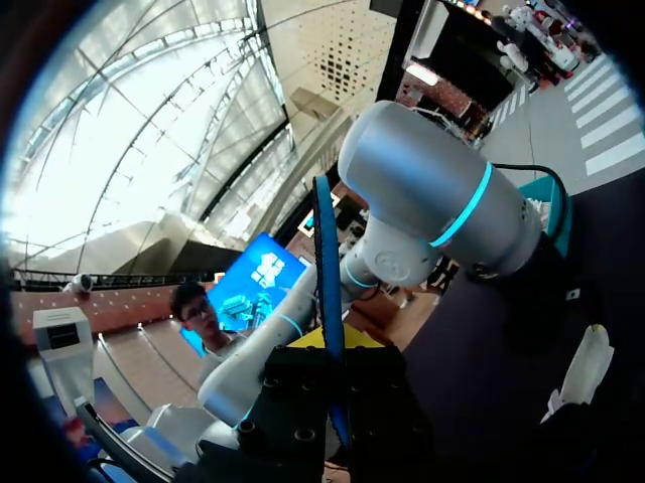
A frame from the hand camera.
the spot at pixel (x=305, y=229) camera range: 296.5 in
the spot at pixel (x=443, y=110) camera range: 190.1 in
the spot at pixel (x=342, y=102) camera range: 218.3 in
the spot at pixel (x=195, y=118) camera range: 131.0 in
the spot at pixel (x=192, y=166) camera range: 159.5 in
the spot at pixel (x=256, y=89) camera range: 159.8 in
